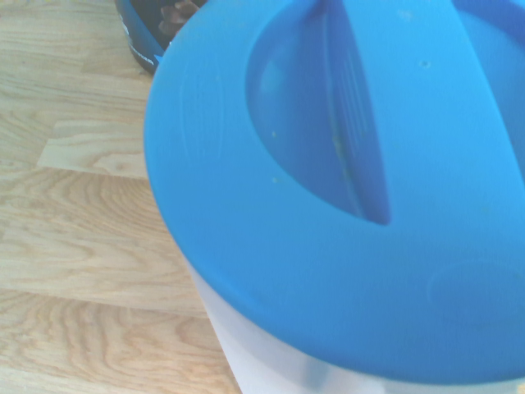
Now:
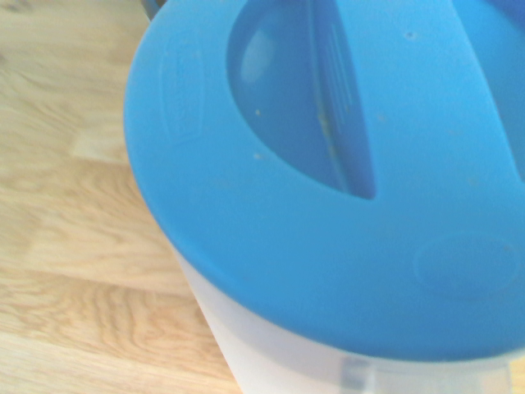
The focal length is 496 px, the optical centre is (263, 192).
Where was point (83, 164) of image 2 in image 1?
[51, 174]
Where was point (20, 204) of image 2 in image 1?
out of view
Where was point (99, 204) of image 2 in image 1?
[69, 216]
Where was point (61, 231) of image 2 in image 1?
[26, 245]
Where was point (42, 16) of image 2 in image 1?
[11, 26]
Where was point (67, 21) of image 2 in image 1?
[38, 32]
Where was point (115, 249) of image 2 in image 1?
[86, 264]
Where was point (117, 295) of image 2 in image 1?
[88, 312]
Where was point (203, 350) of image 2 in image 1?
[183, 370]
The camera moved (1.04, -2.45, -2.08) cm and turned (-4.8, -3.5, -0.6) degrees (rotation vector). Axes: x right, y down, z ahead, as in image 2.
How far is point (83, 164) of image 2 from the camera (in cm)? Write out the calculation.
In image 1: (51, 174)
Lens distortion: small
With the camera's turn undone = (51, 174) rotated by (4.8, 3.5, 0.6) degrees = (85, 131)
Shift in y = 131 − 164 = -33 px
Pixels from centre = 131 − 192 = -61 px
Depth = (focal length × move down − pixels from centre × move ahead) / shift = (496 × (-2.45) − (-61) × (-2.08)) / (-33) = (-1215.2 − 126.88) / (-33) = -1342.08 / (-33) = 40.7 cm
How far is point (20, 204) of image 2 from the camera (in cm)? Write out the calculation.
In image 1: out of view, so can't triangulate
Depth by eye ≈ 39.6 cm
